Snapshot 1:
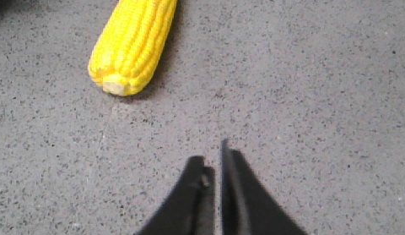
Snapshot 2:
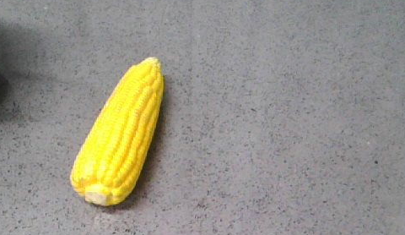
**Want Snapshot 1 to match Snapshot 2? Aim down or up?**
up

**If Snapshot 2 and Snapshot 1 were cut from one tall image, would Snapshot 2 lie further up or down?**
up

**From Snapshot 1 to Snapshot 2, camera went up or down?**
up

